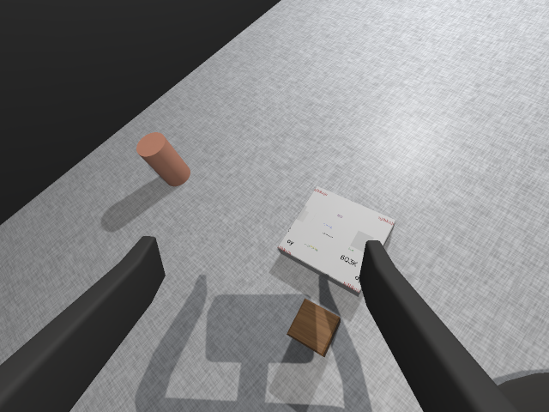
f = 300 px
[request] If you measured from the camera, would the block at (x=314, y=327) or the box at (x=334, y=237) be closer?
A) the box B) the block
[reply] B
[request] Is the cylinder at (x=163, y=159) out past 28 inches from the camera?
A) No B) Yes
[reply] A
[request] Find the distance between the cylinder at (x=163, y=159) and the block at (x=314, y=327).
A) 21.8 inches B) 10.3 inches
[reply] B
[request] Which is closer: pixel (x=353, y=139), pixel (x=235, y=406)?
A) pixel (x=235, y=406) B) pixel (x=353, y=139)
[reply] A
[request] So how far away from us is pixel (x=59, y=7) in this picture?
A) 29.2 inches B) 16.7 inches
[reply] B
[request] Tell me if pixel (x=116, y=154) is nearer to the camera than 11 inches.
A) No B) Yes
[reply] A
